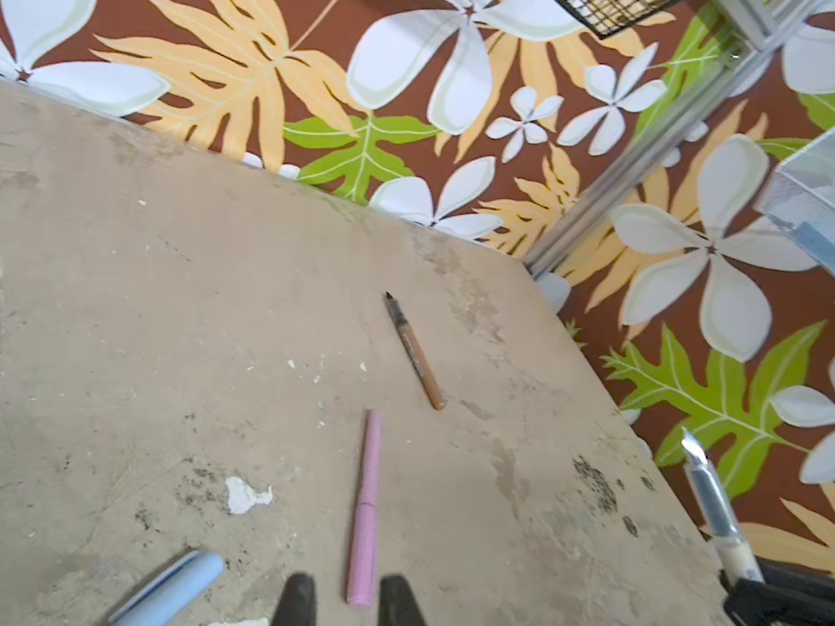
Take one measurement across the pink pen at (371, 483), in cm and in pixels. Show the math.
True span ≈ 13.1 cm
Edge pixels: (358, 605), (380, 413)
Span in pixels = sqrt((380 - 358)^2 + (605 - 413)^2) = 193 px
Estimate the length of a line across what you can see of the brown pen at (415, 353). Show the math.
True span ≈ 11.6 cm
Edge pixels: (387, 293), (441, 409)
Span in pixels = sqrt((441 - 387)^2 + (409 - 293)^2) = 128 px
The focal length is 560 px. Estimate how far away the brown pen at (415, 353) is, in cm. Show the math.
Distance from the camera = focal length * true span / span in pixels = 560 * 11.6 / 128 = 50.8 cm
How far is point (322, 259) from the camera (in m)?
0.525
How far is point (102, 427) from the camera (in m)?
0.296
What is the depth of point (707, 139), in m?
0.737
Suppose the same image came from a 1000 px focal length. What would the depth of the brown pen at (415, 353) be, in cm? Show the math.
Distance from the camera = focal length * true span / span in pixels = 1000 * 11.6 / 128 = 90.6 cm
